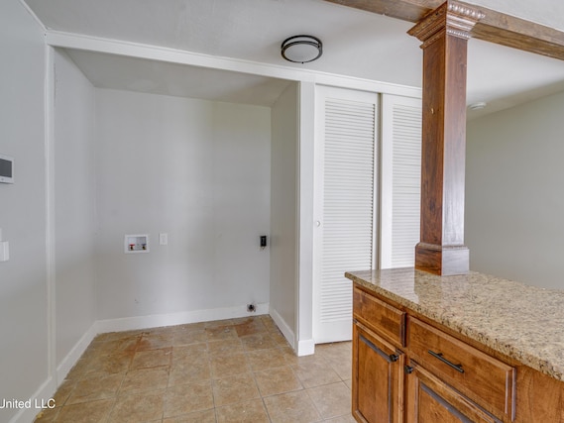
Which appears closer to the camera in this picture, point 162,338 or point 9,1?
point 9,1

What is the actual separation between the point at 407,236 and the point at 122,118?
10.1ft

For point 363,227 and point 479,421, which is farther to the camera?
point 363,227

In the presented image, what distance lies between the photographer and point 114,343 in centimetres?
261

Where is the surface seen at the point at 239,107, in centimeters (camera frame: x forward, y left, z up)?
(314, 47, 115)

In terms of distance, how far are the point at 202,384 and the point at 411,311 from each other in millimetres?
1637

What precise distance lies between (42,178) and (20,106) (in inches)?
17.5

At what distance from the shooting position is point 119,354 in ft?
7.95

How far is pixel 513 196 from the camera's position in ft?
10.4

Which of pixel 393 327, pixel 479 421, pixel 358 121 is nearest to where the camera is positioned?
pixel 479 421

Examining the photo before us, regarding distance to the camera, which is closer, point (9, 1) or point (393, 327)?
point (393, 327)

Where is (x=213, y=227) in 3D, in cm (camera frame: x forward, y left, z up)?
(310, 75, -17)

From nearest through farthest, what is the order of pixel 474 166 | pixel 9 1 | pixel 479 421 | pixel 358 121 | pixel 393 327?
1. pixel 479 421
2. pixel 393 327
3. pixel 9 1
4. pixel 358 121
5. pixel 474 166

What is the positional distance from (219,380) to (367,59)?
267 cm

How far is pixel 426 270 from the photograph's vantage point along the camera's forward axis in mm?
1547

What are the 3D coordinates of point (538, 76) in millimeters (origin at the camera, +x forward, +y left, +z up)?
(2469, -2271, 1191)

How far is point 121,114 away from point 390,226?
285 centimetres

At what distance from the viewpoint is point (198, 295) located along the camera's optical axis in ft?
10.1

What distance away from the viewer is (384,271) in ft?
5.20

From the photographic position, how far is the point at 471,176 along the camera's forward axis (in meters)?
3.69

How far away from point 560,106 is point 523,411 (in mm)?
3322

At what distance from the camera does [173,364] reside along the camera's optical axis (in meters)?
2.28

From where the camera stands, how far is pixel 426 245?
5.13 ft
